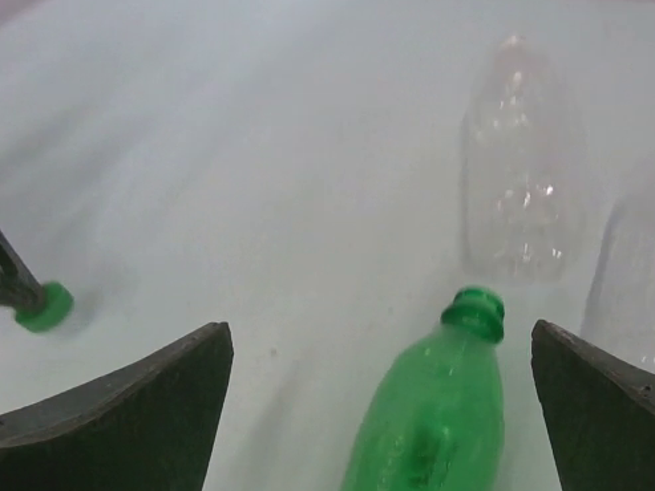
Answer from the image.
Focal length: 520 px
To set a sponge in the opposite half of the image from the green cap at (476, 311), should the robot put it in the left or right half? -> left
From the camera's view, which way, left or right, would the gripper need to slide to meet the green cap at (476, 311)? -> right
